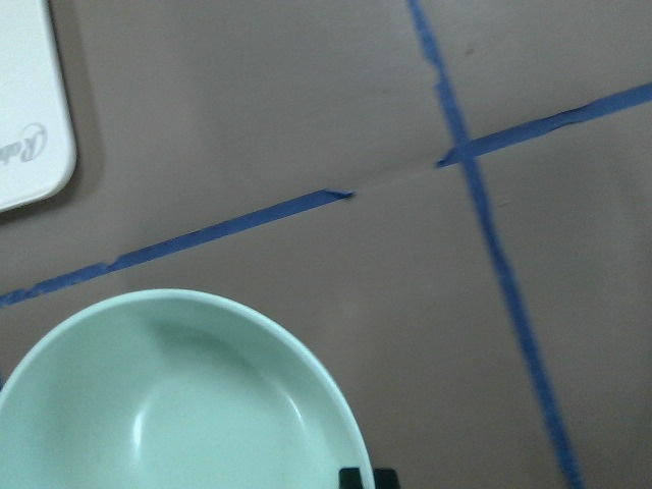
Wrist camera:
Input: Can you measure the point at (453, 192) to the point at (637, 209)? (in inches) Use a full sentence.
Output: A straight line from the point at (453, 192) to the point at (637, 209) would be 3.9 inches long.
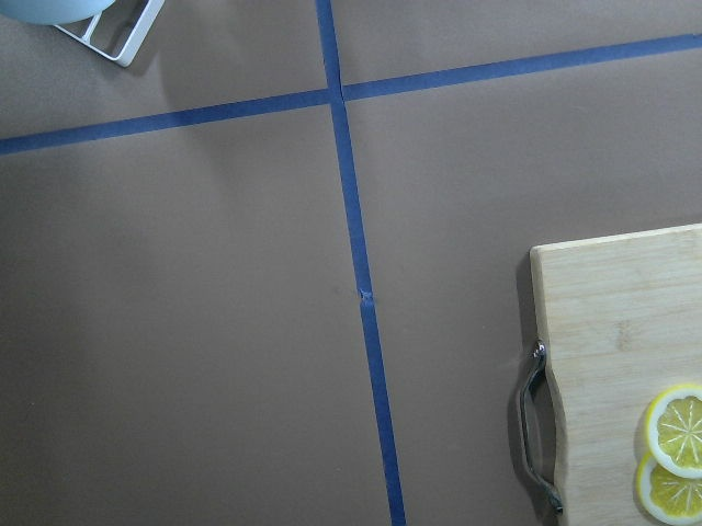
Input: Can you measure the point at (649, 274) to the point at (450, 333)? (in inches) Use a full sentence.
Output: A straight line from the point at (649, 274) to the point at (450, 333) would be 5.1 inches long.
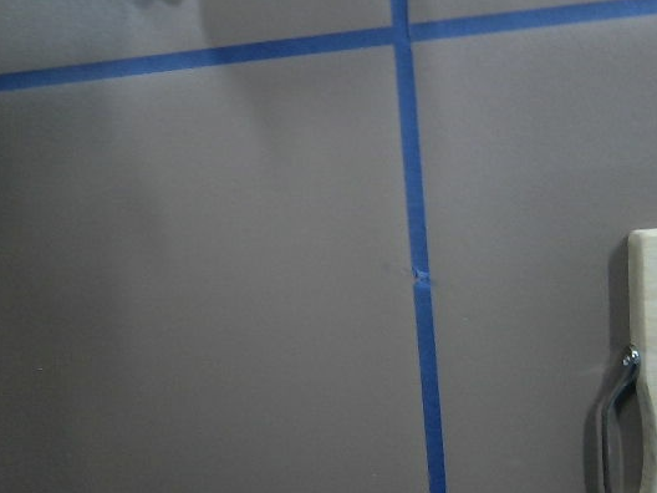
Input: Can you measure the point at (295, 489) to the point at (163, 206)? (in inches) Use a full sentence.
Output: A straight line from the point at (295, 489) to the point at (163, 206) would be 7.2 inches long.
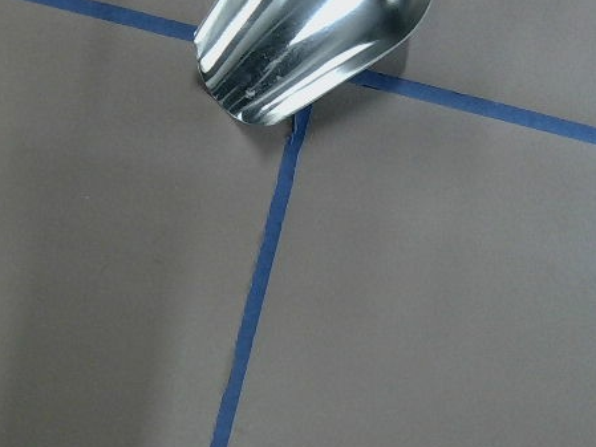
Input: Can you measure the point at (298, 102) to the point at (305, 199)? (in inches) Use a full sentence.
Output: A straight line from the point at (298, 102) to the point at (305, 199) would be 2.4 inches long.
